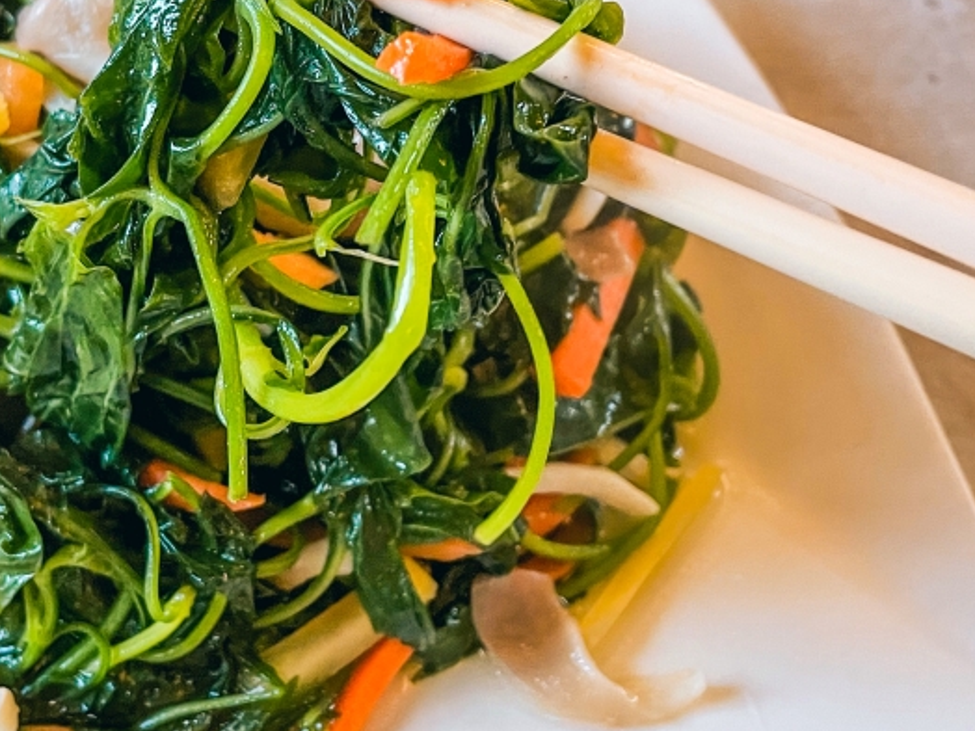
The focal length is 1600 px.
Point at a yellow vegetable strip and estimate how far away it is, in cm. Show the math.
Pixel: (648, 555)
Edge pixels: (583, 637), (719, 467)
Span in the image = sqrt((719 - 583)^2 + (637 - 467)^2) = 218 px
Real span: about 3.4 cm
Depth = focal length * real span / span in the image = 1600 * 3.4 / 218 = 25.0 cm
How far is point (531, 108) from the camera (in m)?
0.19
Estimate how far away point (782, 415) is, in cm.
26.3
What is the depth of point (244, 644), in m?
0.24
